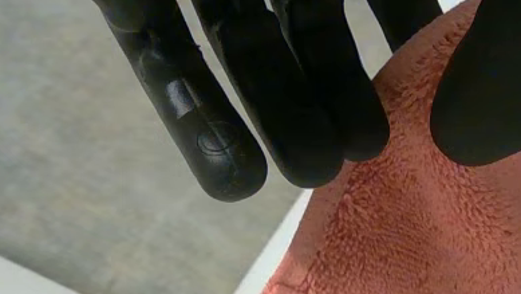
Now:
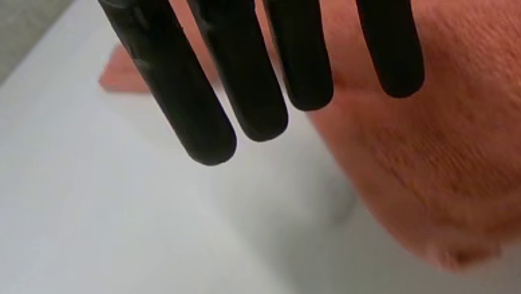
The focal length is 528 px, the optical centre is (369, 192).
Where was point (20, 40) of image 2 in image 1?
[276, 212]
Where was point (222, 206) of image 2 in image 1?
out of view
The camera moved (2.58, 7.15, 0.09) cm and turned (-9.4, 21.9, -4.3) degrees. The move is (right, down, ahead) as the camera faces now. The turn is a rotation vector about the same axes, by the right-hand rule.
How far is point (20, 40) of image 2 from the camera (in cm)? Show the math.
In image 1: (276, 212)
Lens distortion: small
With the camera's turn undone = (276, 212) rotated by (9.4, -21.9, 4.3) degrees = (40, 103)
Shift in y = 103 - 40 = 63 px
Pixels from centre = 103 - 192 = -89 px
Depth = (focal length × move down - pixels from centre × move ahead) / shift = (528 × 7.15 - (-89) × 0.09) / 63 = (3775.2 - (-8.01)) / 63 = 3783.21 / 63 = 60.1 cm
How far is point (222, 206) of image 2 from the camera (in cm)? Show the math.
In image 1: out of view, so can't triangulate
Depth ≈ 24.1 cm
